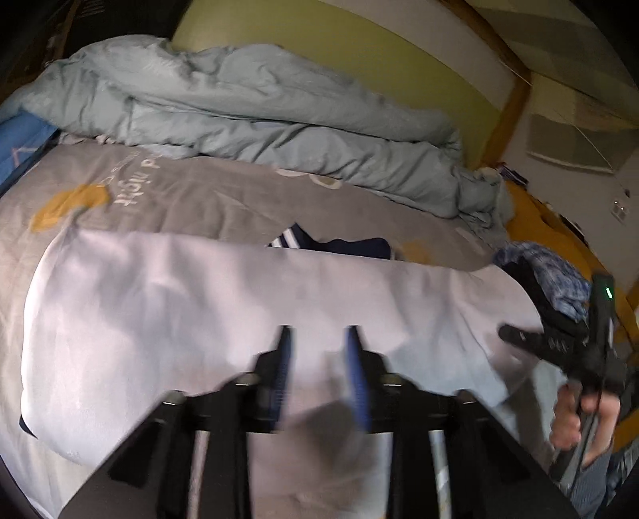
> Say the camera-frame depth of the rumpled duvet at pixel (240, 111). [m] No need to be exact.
0.38
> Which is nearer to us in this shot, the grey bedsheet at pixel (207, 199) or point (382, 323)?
point (382, 323)
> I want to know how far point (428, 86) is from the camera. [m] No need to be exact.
0.71
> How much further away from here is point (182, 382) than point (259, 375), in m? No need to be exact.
0.03
